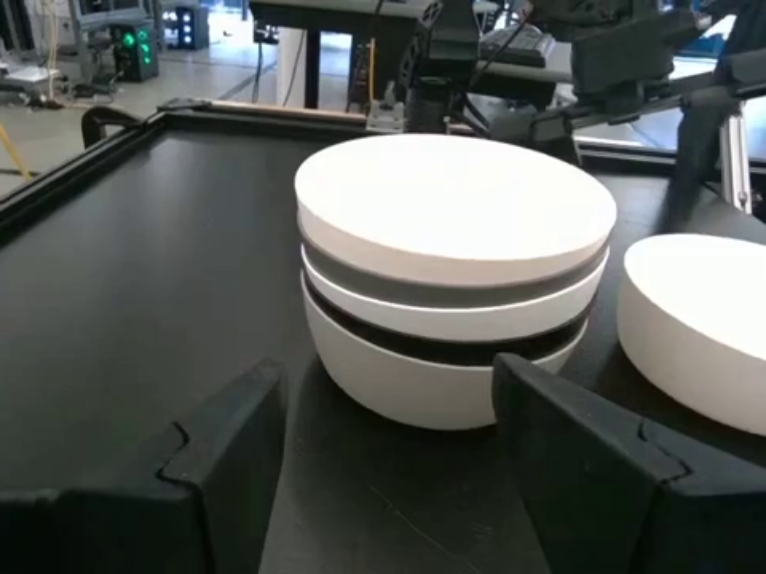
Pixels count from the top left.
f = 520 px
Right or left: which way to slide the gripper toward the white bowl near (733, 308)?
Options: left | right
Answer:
right
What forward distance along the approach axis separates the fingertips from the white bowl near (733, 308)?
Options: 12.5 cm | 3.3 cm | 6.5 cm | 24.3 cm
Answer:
24.3 cm
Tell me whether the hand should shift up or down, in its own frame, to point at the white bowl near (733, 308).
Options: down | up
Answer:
down
